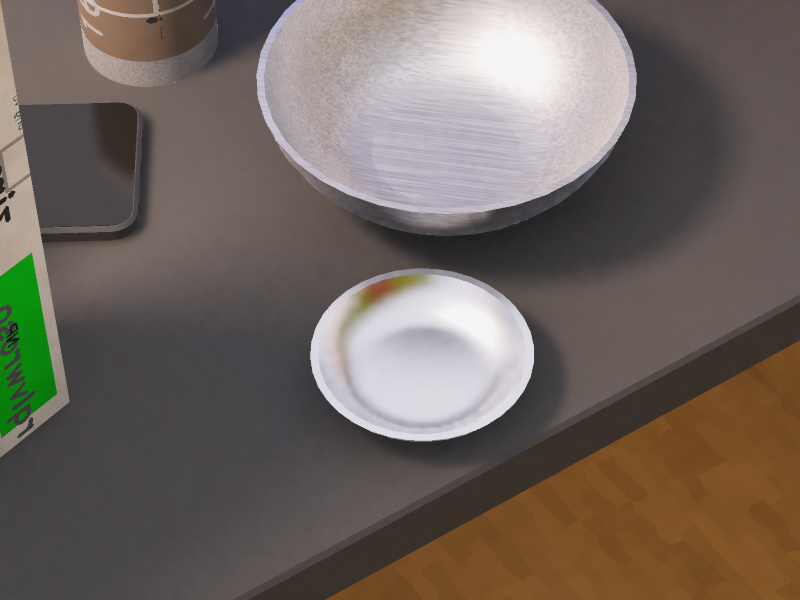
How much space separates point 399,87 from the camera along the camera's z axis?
3.463 feet

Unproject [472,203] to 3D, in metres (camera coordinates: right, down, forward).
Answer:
(0.030, -0.039, 1.012)

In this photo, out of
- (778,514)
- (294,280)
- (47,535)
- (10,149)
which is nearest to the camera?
(10,149)

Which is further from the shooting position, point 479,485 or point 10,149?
point 479,485

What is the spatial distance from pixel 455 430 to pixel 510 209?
0.093 m

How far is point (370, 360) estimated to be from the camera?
95.9cm

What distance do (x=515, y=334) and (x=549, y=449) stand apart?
46 millimetres

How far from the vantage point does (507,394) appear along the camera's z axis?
3.073 ft

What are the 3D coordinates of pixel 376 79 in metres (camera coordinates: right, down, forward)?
(-0.010, -0.094, 1.053)

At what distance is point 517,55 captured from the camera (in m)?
1.053

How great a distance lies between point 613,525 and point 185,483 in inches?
32.59

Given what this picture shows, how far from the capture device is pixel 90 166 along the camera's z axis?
3.353ft

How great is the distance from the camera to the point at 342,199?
96.5 centimetres

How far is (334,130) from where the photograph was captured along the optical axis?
103.4 cm

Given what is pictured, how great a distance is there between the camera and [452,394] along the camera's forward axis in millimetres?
947

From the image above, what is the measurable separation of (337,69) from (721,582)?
74.3 cm

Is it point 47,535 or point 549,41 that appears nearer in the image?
point 47,535

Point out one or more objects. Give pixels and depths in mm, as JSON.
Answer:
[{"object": "bowl", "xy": [422, 354], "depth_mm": 960}]
